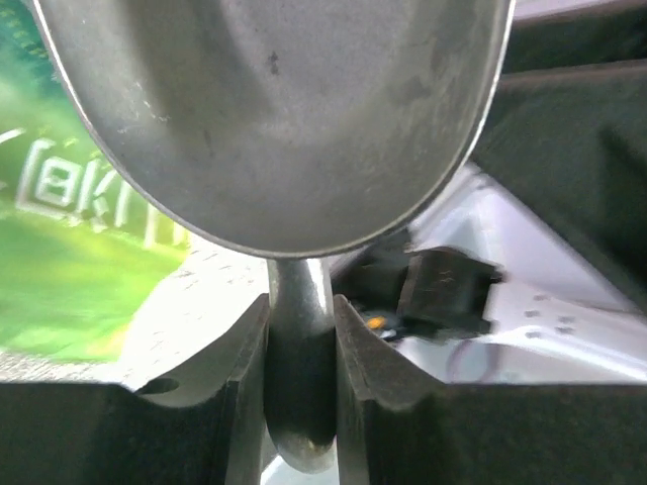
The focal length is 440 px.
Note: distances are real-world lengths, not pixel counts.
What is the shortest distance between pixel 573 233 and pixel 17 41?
249 millimetres

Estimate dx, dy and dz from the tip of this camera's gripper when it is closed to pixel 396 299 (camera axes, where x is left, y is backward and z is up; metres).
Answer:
(-0.079, -0.286, -0.037)

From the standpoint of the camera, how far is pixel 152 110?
0.100 meters

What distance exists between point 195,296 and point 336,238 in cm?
29.1

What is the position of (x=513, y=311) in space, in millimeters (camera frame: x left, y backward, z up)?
(-165, -382, -61)

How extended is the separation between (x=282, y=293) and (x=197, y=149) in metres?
0.042

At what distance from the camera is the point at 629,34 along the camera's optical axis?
14.2cm

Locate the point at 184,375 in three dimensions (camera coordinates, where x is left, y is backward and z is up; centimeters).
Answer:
(2.6, -7.9, -2.5)

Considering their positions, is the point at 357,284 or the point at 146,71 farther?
the point at 357,284

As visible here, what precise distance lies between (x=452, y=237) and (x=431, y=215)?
0.228ft

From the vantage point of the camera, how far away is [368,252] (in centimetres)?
49.6

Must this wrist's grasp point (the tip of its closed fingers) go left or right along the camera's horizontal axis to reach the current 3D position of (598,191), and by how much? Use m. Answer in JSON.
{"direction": "right", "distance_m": 0.069}

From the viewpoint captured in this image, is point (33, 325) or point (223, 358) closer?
point (223, 358)

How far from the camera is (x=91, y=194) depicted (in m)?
0.238

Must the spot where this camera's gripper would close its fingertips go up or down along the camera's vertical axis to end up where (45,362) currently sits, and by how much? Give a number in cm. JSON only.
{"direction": "down", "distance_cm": 6.1}

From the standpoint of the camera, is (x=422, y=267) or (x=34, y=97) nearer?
(x=34, y=97)

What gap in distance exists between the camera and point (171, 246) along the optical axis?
0.265 meters

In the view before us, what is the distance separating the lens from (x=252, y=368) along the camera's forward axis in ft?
0.296

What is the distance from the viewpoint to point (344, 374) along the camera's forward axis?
9.4 centimetres

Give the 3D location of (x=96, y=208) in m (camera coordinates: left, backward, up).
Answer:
(0.128, -0.239, 0.019)

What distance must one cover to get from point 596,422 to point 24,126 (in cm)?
26.1

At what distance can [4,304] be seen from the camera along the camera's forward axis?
9.37 inches

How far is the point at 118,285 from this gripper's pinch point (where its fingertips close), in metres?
0.179

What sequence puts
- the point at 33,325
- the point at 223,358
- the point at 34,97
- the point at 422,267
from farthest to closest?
1. the point at 422,267
2. the point at 33,325
3. the point at 34,97
4. the point at 223,358

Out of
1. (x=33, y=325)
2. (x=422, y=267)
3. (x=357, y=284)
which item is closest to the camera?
(x=33, y=325)

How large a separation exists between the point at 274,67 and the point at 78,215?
0.182m

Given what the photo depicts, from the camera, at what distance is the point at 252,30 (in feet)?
0.313
